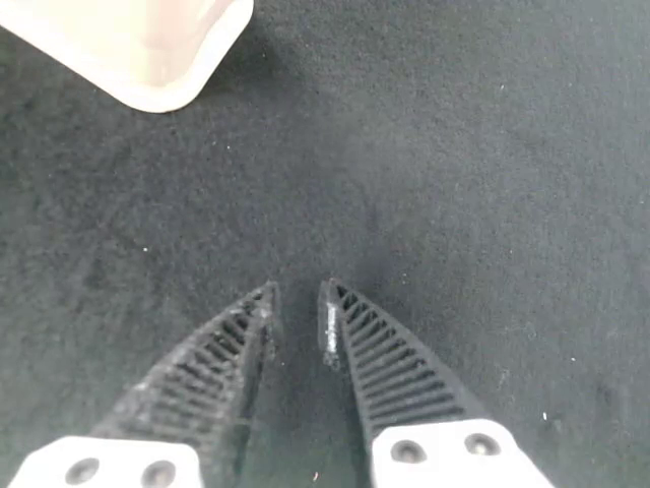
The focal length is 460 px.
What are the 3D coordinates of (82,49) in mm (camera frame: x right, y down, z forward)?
(-80, -63, 156)

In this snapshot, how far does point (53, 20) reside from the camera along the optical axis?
0.15m

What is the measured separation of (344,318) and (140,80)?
0.11 m

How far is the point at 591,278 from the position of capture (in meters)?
0.23

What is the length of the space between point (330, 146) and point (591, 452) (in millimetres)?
177

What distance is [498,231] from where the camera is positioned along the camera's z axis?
0.21m

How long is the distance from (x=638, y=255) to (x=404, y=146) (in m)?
0.14

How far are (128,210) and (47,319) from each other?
1.60 inches

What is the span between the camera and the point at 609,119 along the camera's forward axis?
0.834ft

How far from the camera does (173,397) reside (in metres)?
0.09

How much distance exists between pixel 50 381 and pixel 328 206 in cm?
10.8

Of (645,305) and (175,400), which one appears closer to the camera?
(175,400)

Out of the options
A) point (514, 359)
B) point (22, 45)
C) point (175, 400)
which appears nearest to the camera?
point (175, 400)

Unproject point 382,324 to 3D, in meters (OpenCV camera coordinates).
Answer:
(0.016, 0.023, 0.119)

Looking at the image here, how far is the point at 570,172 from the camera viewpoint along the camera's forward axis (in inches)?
9.23

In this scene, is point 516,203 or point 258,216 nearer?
point 258,216

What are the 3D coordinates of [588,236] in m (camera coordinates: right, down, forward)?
(0.134, 0.000, 0.230)

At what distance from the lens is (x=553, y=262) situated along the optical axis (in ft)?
0.72

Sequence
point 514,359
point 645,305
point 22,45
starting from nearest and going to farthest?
point 22,45 → point 514,359 → point 645,305

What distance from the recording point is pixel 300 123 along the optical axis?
183 millimetres

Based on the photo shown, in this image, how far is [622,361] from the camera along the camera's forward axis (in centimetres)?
22.3

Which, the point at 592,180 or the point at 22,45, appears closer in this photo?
the point at 22,45

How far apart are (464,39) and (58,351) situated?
0.22 m
